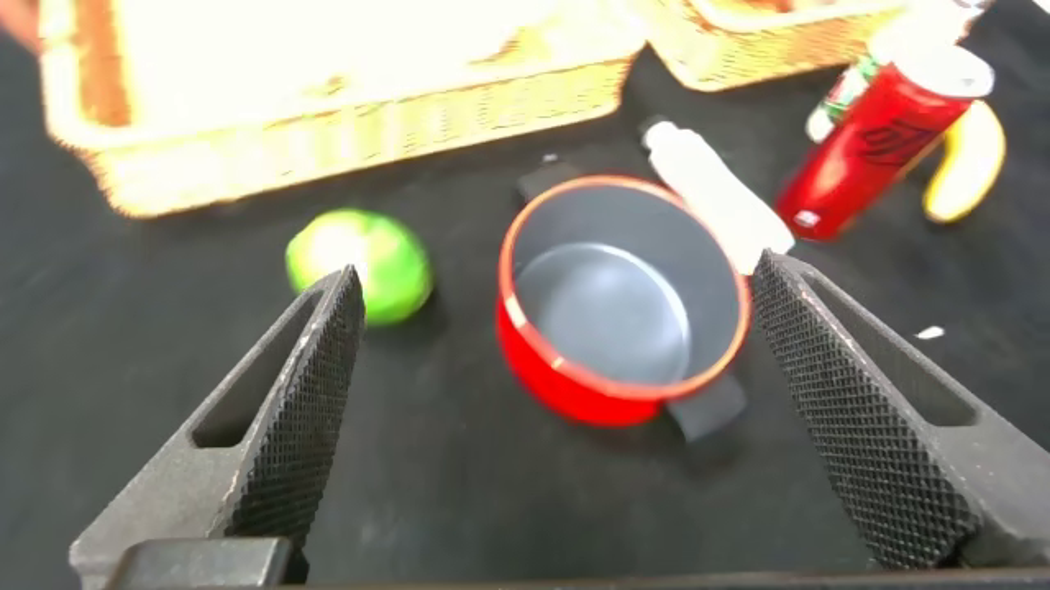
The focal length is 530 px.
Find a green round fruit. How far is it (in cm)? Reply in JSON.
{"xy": [351, 236], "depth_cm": 30.0}
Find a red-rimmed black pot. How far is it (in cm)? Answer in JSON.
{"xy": [625, 300], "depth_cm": 37.6}
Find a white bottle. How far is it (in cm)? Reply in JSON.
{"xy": [748, 230], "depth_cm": 38.2}
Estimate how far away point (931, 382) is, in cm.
8.2
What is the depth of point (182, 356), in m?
0.314
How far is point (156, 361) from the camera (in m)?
0.310
